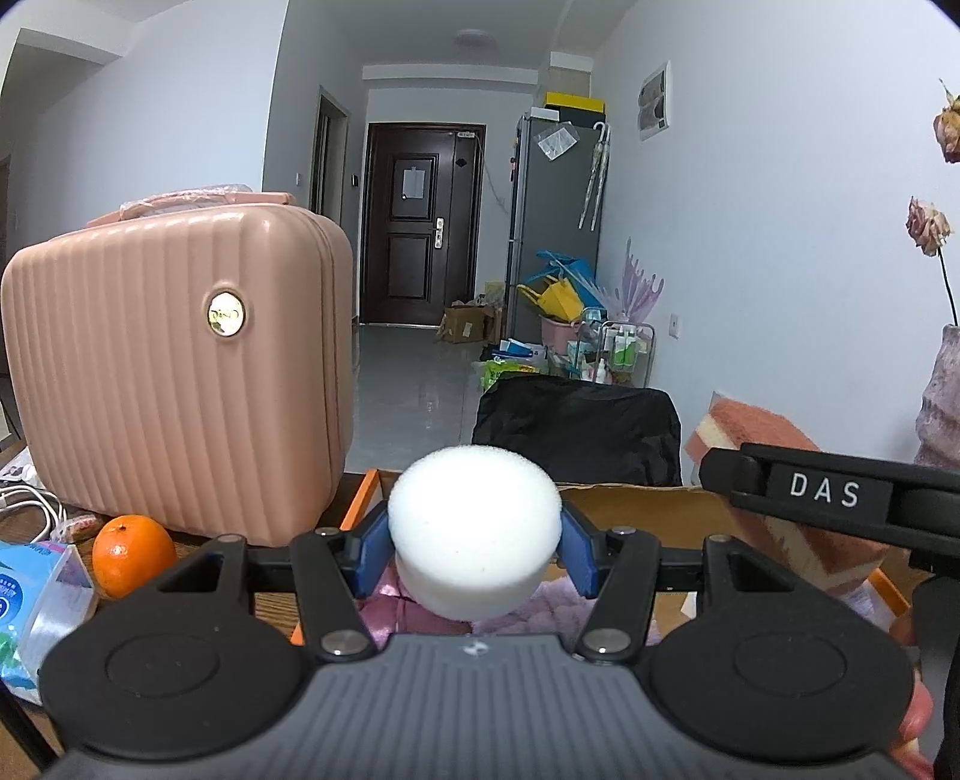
**Question:** For this image, determine the depth of the pink ribbed suitcase. [centimeters]
**Answer:** 23 cm.

**Question:** Could you tell me the width of the round white sponge? [centimeters]
**Answer:** 5 cm.

**Question:** Work out how far the black-covered chair @ (579, 429) is from the pink ribbed suitcase @ (174, 372). [centimeters]
**Answer:** 95 cm.

**Question:** Please determine how far apart the open cardboard box @ (636, 510) and the round white sponge @ (474, 528) are. [centimeters]
**Answer:** 21 cm.

